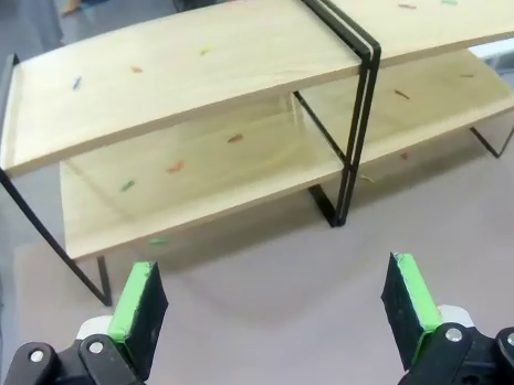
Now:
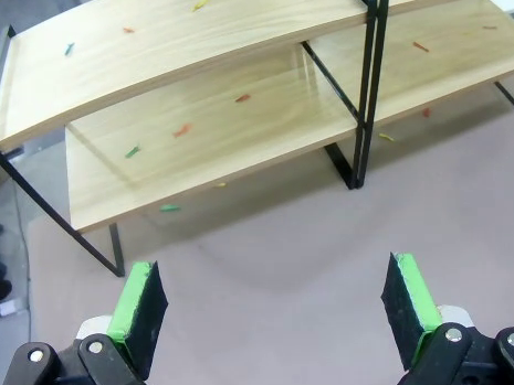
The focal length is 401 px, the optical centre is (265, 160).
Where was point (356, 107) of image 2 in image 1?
[343, 150]
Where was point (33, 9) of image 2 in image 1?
[15, 33]
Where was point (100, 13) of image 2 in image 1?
[106, 50]
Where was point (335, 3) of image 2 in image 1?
[331, 55]
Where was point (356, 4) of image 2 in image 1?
[350, 57]
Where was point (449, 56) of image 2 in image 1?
[429, 103]
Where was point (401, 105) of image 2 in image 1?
[385, 148]
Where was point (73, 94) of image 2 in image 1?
[84, 127]
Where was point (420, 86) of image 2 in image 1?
[402, 131]
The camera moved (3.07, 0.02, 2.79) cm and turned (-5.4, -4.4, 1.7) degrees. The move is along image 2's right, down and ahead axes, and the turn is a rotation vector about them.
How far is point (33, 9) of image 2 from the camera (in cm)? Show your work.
Match in image 1: (15, 33)
Lens distortion: too large to triangulate
Depth by eye ~ 283.9 cm
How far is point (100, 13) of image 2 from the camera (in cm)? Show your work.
Match in image 1: (106, 50)
Lens distortion: too large to triangulate
Depth by eye ~ 42.2 cm
